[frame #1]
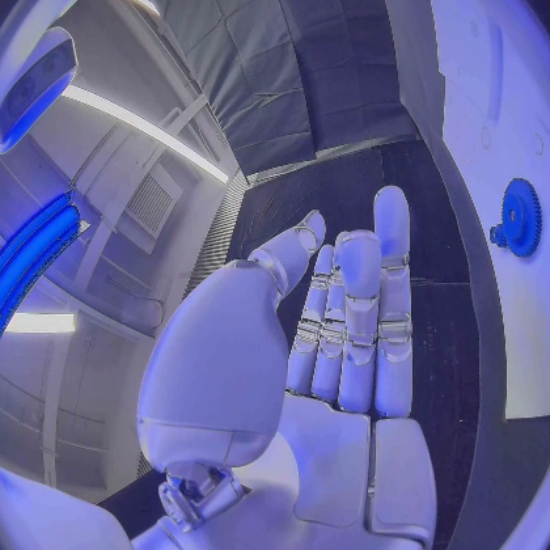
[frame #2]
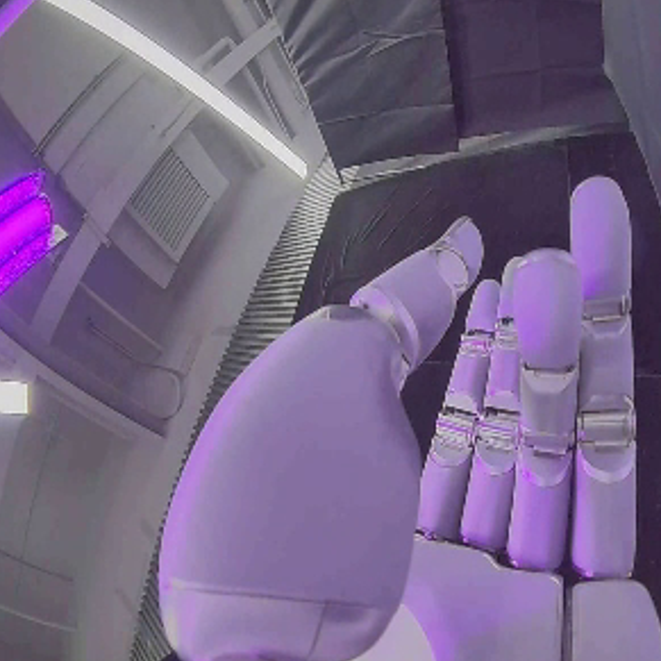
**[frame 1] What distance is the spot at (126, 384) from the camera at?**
Around 4.9 feet

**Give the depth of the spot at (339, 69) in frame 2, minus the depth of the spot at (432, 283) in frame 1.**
1.9 feet

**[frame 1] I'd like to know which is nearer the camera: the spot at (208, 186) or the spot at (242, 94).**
The spot at (242, 94)

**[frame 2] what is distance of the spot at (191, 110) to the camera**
Around 6.2 feet

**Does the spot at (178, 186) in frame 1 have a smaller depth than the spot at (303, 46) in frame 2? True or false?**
False

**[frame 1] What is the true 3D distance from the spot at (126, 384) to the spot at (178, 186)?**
Around 7.0 feet

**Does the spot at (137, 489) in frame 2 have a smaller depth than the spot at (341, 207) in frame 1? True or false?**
False

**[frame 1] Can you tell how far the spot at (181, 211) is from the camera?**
Around 7.3 feet

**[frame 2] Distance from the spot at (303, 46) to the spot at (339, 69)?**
Around 0.7 feet

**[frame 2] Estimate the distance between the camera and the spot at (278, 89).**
Around 8.2 feet

